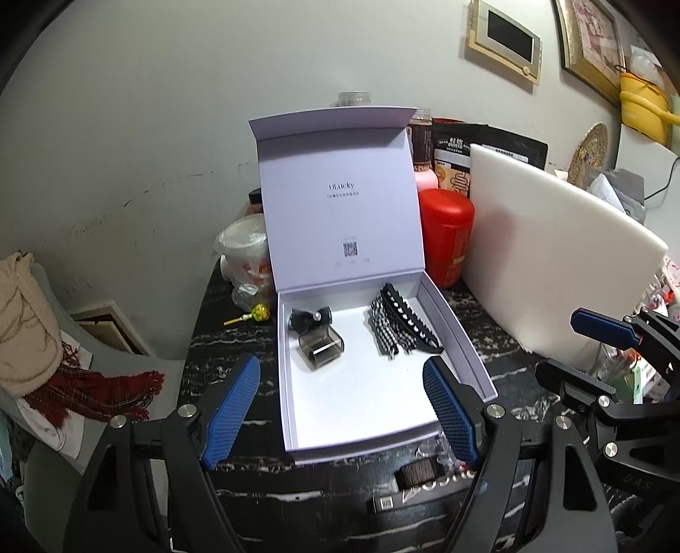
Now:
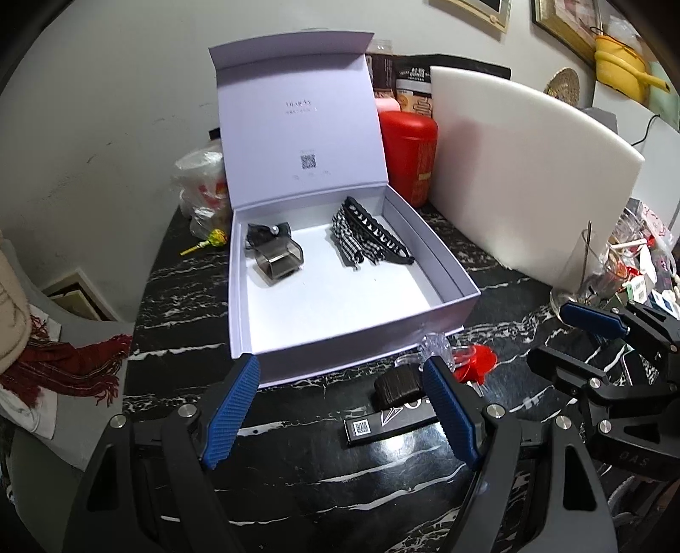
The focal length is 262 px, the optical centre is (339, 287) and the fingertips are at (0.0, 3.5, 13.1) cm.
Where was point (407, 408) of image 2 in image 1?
[424, 489]
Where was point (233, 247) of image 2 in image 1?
[280, 335]
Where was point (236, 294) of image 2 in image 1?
[284, 385]
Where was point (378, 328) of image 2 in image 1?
[410, 430]
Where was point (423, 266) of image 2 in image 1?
[451, 356]
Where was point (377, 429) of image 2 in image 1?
[398, 504]
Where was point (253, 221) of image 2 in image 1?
[296, 306]
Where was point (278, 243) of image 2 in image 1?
[320, 332]
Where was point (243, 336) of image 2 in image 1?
[291, 424]
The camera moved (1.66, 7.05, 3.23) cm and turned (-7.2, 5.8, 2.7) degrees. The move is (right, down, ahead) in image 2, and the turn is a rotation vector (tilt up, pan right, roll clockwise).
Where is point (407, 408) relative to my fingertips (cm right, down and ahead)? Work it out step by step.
Same point in image 1: (424, 489)
Lens distortion: too large to triangulate
Depth ≈ 18.3 cm
Right of the camera ≈ 5.3 cm
Down from the camera ≈ 9.3 cm
Offset = (right, down, depth) − fingertips = (5.3, 9.3, 18.3) − (0.0, 3.5, 13.1) = (5.3, 5.8, 5.2) cm
Would the fingertips close on that exact spot? no
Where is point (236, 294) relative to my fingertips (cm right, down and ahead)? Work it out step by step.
Same point in image 1: (284, 385)
Lens distortion: too large to triangulate
Depth ≈ 24.2 cm
Right of the camera ≈ -10.1 cm
Down from the camera ≈ 0.7 cm
Offset = (right, down, depth) − fingertips = (-10.1, 0.7, 24.2) − (0.0, 3.5, 13.1) = (-10.1, -2.8, 11.1) cm
Would the fingertips close on that exact spot? no
